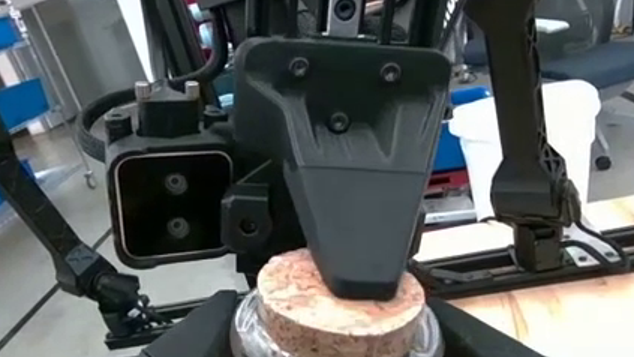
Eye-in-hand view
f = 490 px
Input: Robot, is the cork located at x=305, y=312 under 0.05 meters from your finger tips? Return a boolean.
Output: True
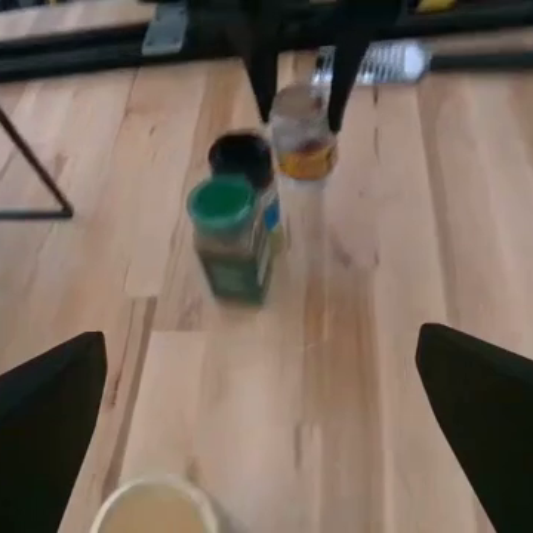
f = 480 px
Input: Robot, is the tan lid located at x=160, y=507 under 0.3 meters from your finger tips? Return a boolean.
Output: True
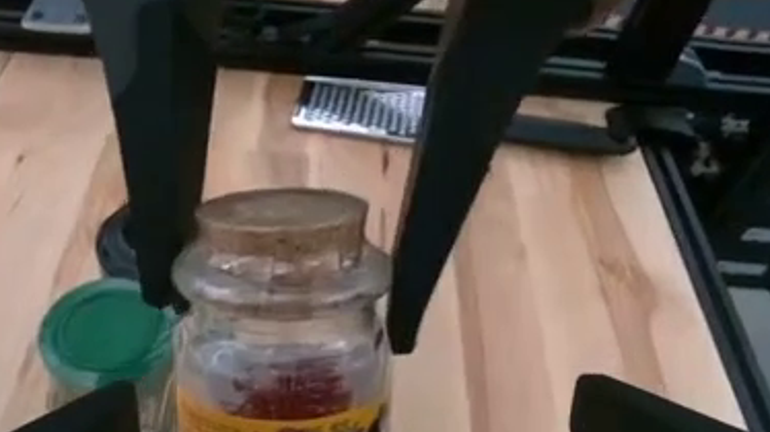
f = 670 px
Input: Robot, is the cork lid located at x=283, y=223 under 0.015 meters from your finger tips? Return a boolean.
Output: False
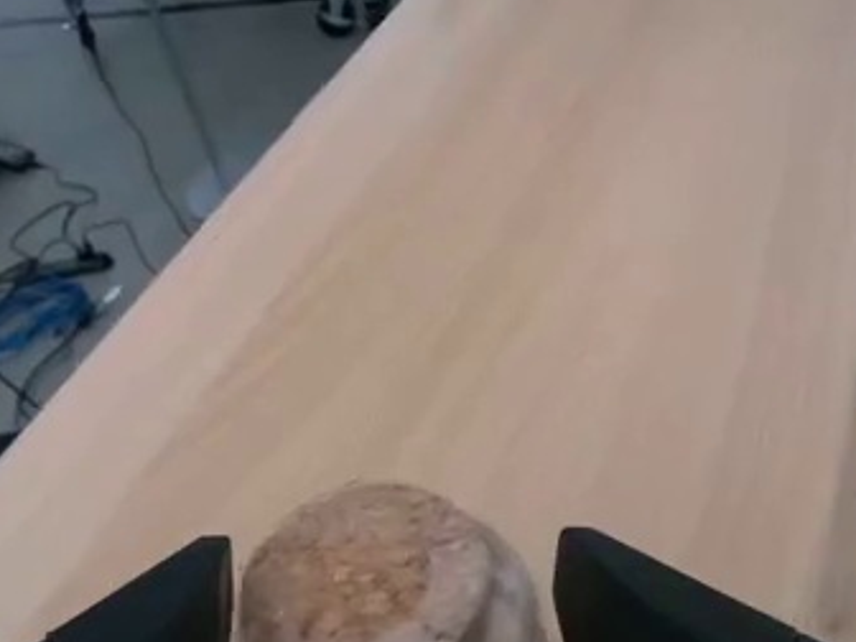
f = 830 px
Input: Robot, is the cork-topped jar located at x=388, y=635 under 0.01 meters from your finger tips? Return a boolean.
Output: False
